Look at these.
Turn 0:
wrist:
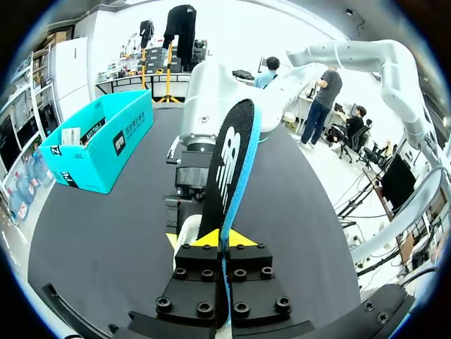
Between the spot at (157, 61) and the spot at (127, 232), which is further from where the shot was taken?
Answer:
spot at (157, 61)
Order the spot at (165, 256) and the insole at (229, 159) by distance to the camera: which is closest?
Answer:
insole at (229, 159)
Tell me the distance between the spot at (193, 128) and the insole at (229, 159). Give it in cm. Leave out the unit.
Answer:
15.1
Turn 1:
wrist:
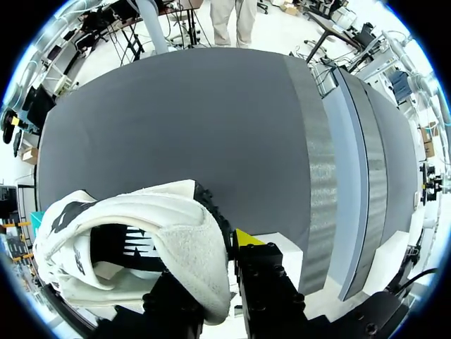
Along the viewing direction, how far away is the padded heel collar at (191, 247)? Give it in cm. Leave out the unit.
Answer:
7.0
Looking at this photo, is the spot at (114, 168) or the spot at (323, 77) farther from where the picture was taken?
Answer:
spot at (323, 77)
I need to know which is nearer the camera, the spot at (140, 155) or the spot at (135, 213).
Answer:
spot at (135, 213)
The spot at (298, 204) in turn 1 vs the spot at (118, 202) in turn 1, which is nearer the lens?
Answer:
spot at (118, 202) in turn 1
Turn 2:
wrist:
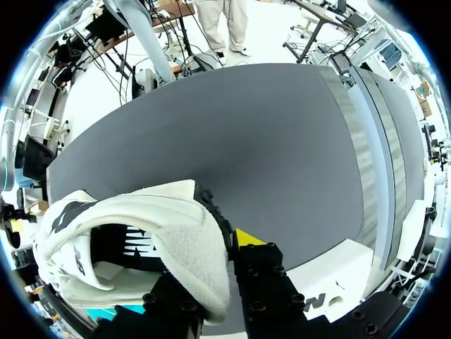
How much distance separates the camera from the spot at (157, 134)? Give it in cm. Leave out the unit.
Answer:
38.9
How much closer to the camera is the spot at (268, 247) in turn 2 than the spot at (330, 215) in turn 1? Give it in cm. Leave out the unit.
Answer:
30.8
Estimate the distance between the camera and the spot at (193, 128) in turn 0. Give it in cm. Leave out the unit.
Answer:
23.4
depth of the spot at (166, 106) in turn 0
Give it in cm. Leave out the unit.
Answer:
73.8
